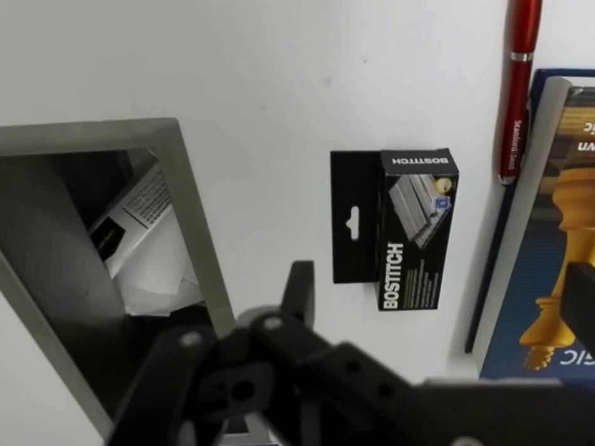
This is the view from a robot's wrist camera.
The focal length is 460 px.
how wide would u say the black box located at x=394, y=259 is
7.8cm

what is distance of the black box located at x=394, y=259 to the camera
29.8cm

